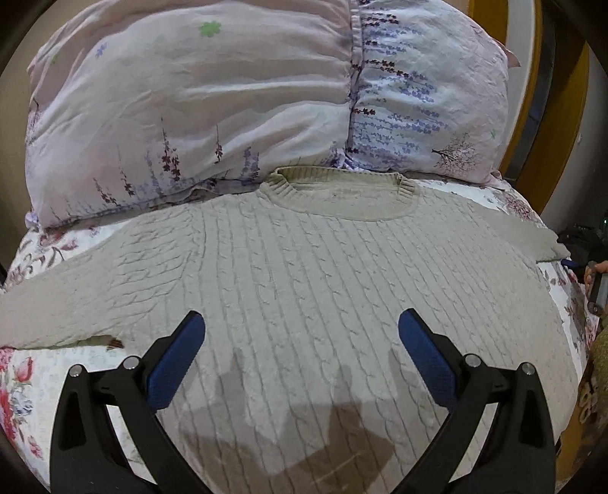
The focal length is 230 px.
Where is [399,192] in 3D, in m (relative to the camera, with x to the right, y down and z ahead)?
(0.142, -0.082, 0.315)

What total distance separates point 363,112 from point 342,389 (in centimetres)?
34.9

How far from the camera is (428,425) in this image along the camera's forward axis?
0.111 metres

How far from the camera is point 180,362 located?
7.9 centimetres

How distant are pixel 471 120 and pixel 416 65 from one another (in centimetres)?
15.0

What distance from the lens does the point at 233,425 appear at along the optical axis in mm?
110

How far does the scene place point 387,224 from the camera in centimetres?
26.2

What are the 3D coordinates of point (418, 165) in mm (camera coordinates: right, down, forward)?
(202, -143, 353)

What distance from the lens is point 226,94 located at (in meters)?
0.194

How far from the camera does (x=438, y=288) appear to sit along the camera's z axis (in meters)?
0.200

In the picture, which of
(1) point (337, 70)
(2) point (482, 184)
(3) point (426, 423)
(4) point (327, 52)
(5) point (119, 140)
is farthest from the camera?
(2) point (482, 184)

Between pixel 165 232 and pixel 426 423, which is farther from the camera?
pixel 165 232

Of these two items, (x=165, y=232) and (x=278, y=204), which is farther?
(x=278, y=204)

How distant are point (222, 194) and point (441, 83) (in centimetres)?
38.3

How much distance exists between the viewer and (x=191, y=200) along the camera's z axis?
0.271 meters

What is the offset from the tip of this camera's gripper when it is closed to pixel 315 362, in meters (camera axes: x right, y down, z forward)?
(0.009, 0.044, 0.017)

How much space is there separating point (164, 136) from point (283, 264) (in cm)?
18.4

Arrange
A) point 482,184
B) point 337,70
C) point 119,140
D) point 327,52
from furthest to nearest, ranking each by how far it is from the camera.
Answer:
point 482,184 → point 337,70 → point 327,52 → point 119,140

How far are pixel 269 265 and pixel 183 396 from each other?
0.429 ft

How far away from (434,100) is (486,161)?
0.664ft

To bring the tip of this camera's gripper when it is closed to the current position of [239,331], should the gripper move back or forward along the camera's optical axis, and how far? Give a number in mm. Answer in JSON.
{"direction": "forward", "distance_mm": 28}

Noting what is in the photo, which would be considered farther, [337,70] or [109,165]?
[337,70]

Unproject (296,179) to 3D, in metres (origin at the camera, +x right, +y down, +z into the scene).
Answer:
(-0.007, -0.087, 0.286)

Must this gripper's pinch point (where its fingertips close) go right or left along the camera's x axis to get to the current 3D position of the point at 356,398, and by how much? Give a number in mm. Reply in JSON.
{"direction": "right", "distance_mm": 36}

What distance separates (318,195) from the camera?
0.283 metres

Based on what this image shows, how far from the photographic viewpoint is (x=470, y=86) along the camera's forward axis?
0.840ft

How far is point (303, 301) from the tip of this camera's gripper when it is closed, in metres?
0.053
